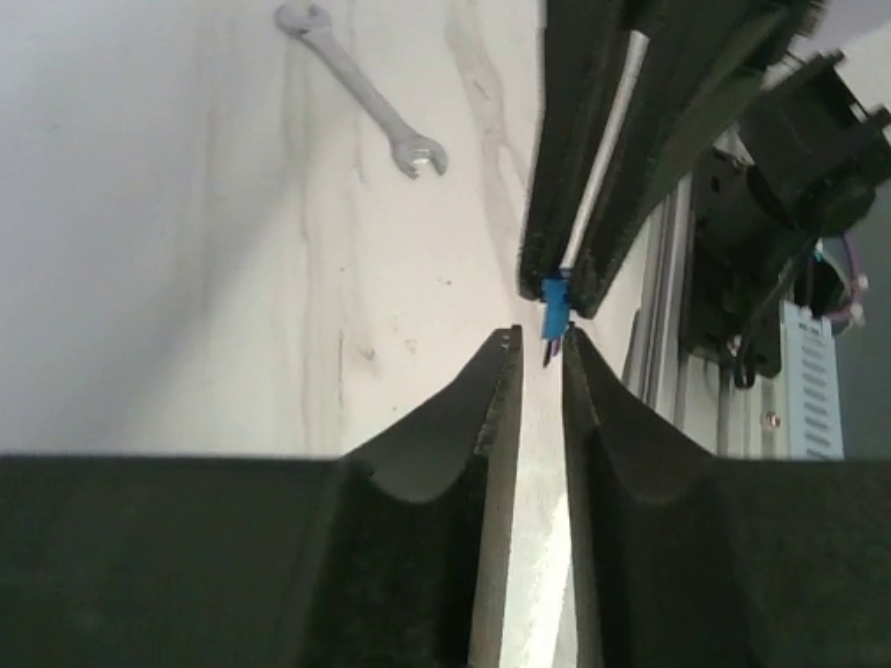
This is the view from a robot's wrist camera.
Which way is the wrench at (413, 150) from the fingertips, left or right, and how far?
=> 76 millimeters to the left
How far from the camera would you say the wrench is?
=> 435 millimeters
